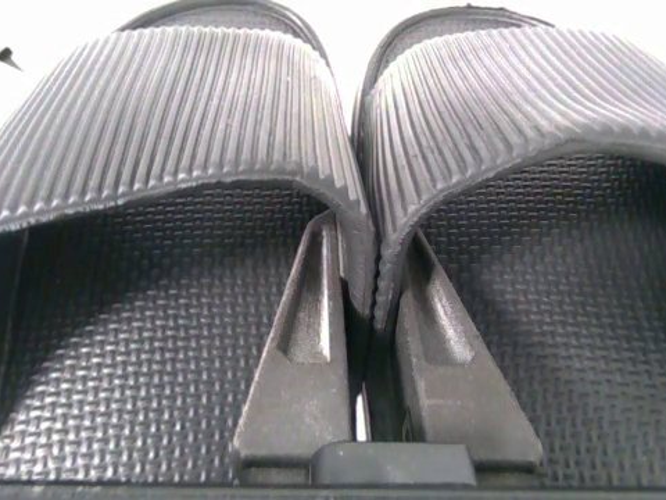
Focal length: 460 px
Q1. What depth would a depth sensor at the camera report for the spot at pixel [471, 267], in cm? No need to be exact. Format: JSON
A1. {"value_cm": 17}

Q2. Give me the range from the camera to the spot at pixel [253, 303]. Measure in cm. No need to be exact. Format: JSON
A2. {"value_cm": 16}

Q3. The spot at pixel [163, 259] — depth, in cm? No need to be exact. Format: JSON
A3. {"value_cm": 17}

Q4. If you measured straight from the spot at pixel [199, 270] to the spot at pixel [96, 232] with a ruler, what would you get, in cm? No need to be exact. Format: JSON
A4. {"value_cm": 4}

Q5. Depth of the spot at pixel [46, 256] from the viewer, in cm? No need to be exact. Format: JSON
A5. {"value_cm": 16}

Q6. So how far is the spot at pixel [46, 256] from the spot at pixel [163, 259], in cm? No need to be exact. Format: JSON
A6. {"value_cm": 4}

